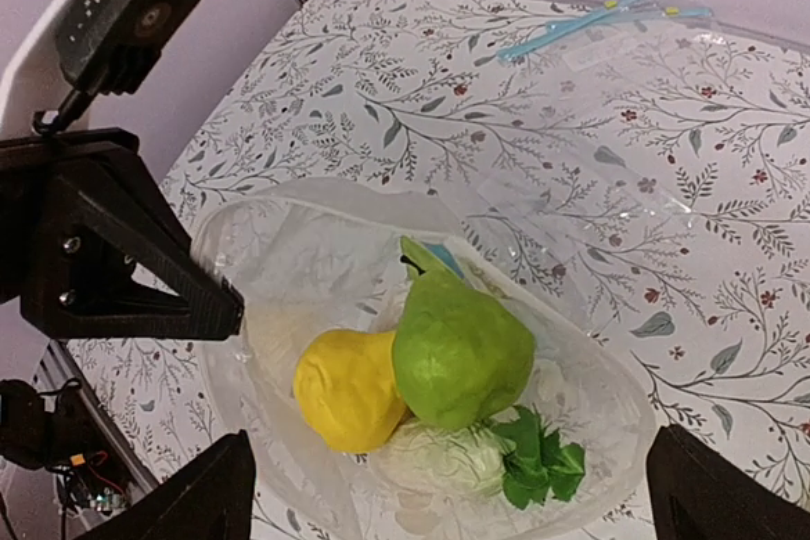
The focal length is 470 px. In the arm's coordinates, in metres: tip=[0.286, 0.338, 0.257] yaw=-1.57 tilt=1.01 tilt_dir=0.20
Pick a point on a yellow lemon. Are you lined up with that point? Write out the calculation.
Yellow lemon: at (352, 403)
Going straight down, the gripper lands at: (535, 467)
Gap right in the picture ≈ -0.095 m
Gap up in the picture ≈ 0.036 m
Picture right, in the arm's axes = (cos(yaw), sin(yaw)) = (cos(-1.57), sin(-1.57)) = (0.001, -1.000)
Picture up, in the arm's axes = (-sin(yaw), cos(yaw)) = (1.000, 0.001)
Move = gap right * picture right + gap up * picture up = -0.095 * (0.001, -1.000) + 0.036 * (1.000, 0.001) = (0.036, 0.095) m
Goal = tip + move = (0.286, 0.338) + (0.036, 0.095) = (0.322, 0.433) m
Length of the move = sqrt(0.036^2 + 0.095^2) = 0.102 m
Lined up (within 0.02 m)? 0.102 >= 0.02, so no
